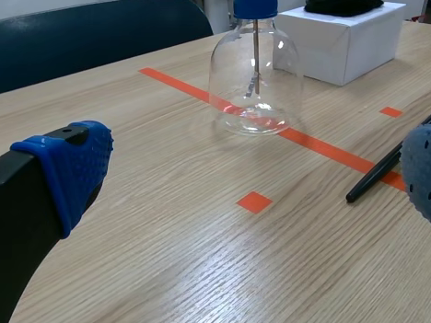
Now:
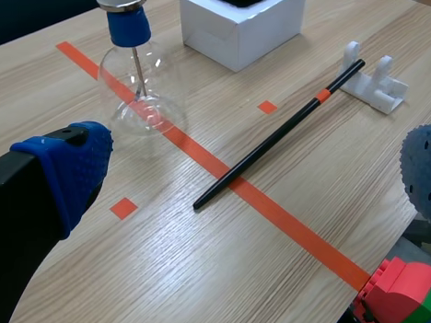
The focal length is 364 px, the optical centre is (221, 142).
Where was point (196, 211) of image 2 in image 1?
[352, 204]
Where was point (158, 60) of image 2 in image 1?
[281, 42]
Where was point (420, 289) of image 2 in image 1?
out of view
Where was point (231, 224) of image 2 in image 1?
[406, 219]
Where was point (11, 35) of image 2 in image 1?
[89, 68]
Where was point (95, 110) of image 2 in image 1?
[193, 116]
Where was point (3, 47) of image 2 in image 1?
[84, 72]
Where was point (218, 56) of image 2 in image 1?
[319, 71]
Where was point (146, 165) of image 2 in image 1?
[269, 161]
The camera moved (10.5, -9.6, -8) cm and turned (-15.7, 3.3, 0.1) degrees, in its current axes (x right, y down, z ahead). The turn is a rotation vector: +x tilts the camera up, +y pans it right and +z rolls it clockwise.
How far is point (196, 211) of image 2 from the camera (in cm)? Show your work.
Match in image 1: (352, 204)
Lens distortion: small
Without the rotation = (352, 204) rotated by (15.7, -3.3, -0.1) degrees = (328, 103)
Shift in x = 328 - 196 = 132 px
Pixels from centre = 328 - 221 = 107 px
Depth = (focal length * move right - pixels from centre * move ahead) / shift = (364 * 10.5 - 107 * (-8)) / 132 = (3822 - (-856)) / 132 = 4678 / 132 = 35.4 cm
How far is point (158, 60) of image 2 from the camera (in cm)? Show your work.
Match in image 1: (281, 42)
Lens distortion: small
Without the rotation = (281, 42) rotated by (15.7, -3.3, -0.1) degrees = (265, -76)
Shift in y = -76 - 60 = -136 px
Pixels from centre = -76 - 142 = -218 px
Depth = (focal length * move down - pixels from centre * move ahead) / shift = (364 * (-9.6) - (-218) * (-8)) / (-136) = (-3494.4 - 1744) / (-136) = -5238.4 / (-136) = 38.5 cm
